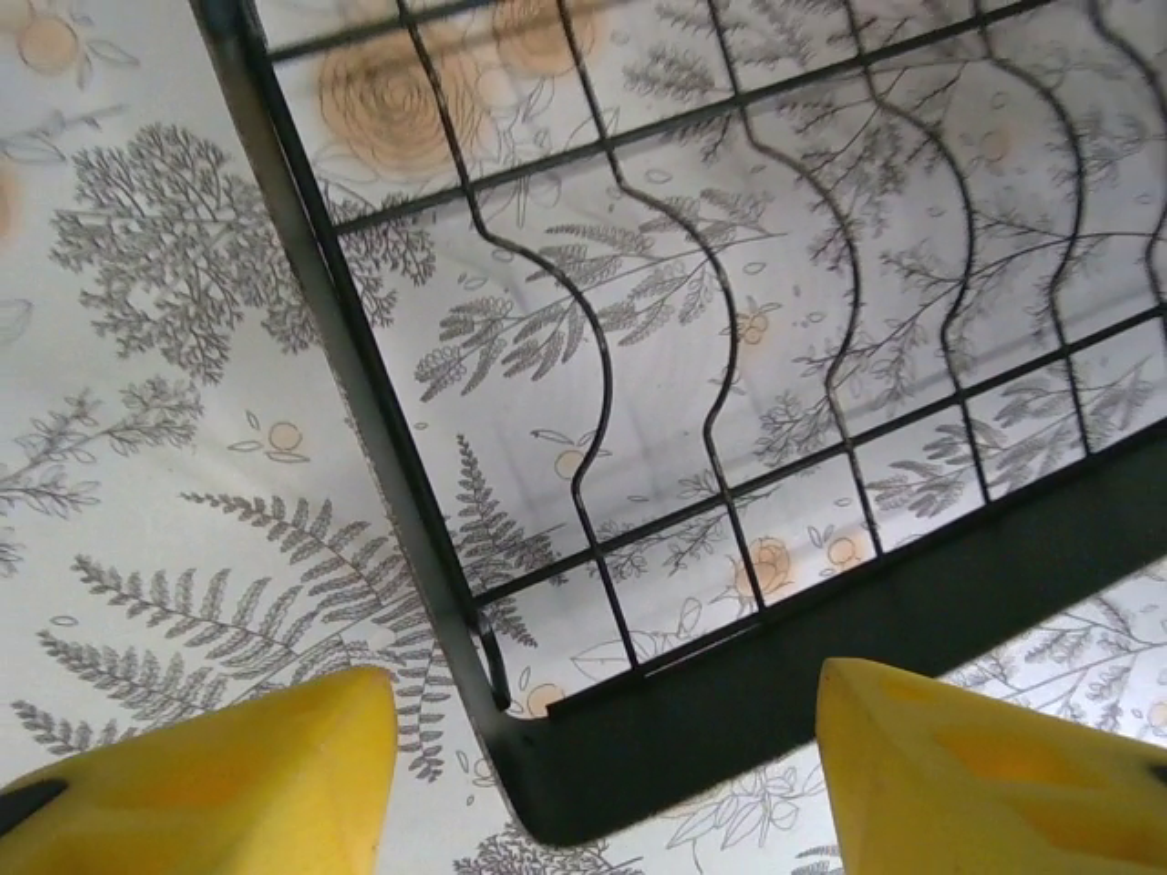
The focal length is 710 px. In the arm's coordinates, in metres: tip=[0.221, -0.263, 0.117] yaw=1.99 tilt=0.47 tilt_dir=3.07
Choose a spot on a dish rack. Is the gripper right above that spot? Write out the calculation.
Dish rack: at (650, 737)
Spot straight below the gripper: (513, 552)
Offset right in the picture ~ 0.024 m
Offset up in the picture ~ -0.035 m
Picture right, in the arm's axes = (cos(yaw), sin(yaw)) = (cos(1.99), sin(1.99)) = (-0.407, 0.913)
Picture up, in the arm's axes = (-sin(yaw), cos(yaw)) = (-0.913, -0.407)
Move = offset right * picture right + offset up * picture up = 0.024 * (-0.407, 0.913) + (-0.035) * (-0.913, -0.407) = (0.022, 0.036) m
Target = tip + move = (0.221, -0.263) + (0.022, 0.036) = (0.243, -0.227) m
Length of the move = sqrt(0.022**2 + 0.036**2) = 0.042 m
Lined up (within 0.02 m)? 0.042 >= 0.02, so no
